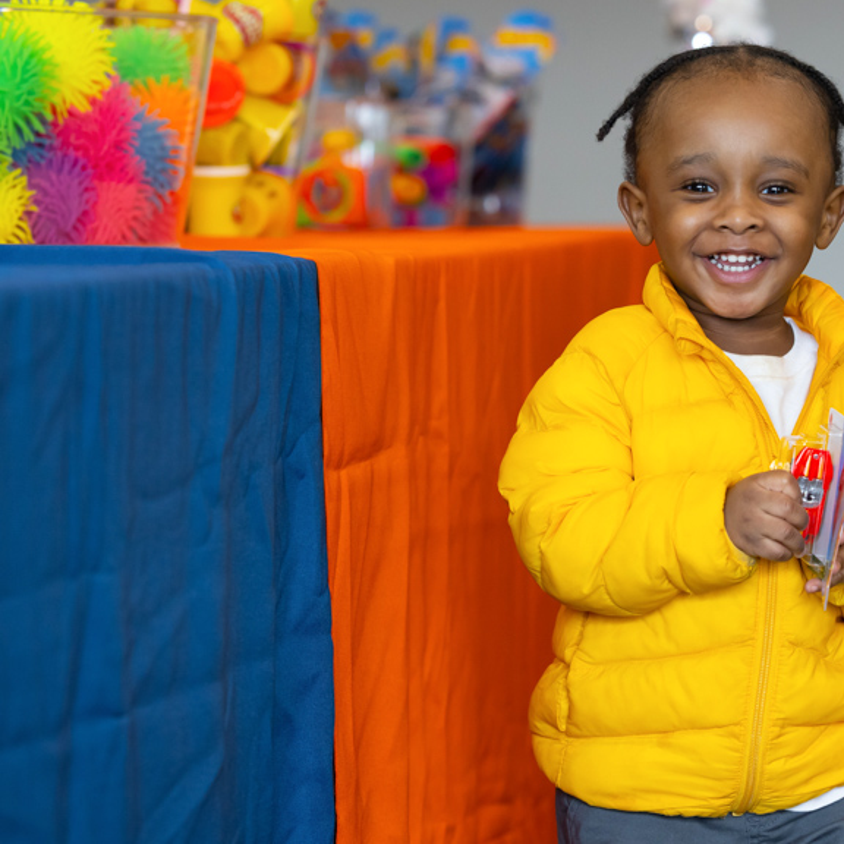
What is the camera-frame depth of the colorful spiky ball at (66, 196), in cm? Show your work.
Edge pixels: (61, 149), (61, 244)
Actual size parallel to the image plane: about 5.6 cm
Apparent size = 244 - 149 = 95 px
Focal length: about 2940 px
Depth = focal length * actual size / apparent size = 2940 * 5.6 / 95 = 173.3 cm
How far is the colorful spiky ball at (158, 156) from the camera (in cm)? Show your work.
Edge pixels: (144, 107), (163, 195)
Actual size parallel to the image plane: about 5.5 cm
Apparent size = sqrt((163 - 144)^2 + (195 - 107)^2) = 90 px
Depth = focal length * actual size / apparent size = 2940 * 5.5 / 90 = 179.7 cm
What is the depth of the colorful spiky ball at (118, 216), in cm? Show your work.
Edge pixels: (89, 213), (152, 213)
Actual size parallel to the image plane: about 3.8 cm
Apparent size = 152 - 89 = 63 px
Depth = focal length * actual size / apparent size = 2940 * 3.8 / 63 = 177.3 cm
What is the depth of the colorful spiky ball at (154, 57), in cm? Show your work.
Edge pixels: (111, 54), (188, 54)
Actual size parallel to the image plane: about 4.7 cm
Apparent size = 188 - 111 = 77 px
Depth = focal length * actual size / apparent size = 2940 * 4.7 / 77 = 179.5 cm
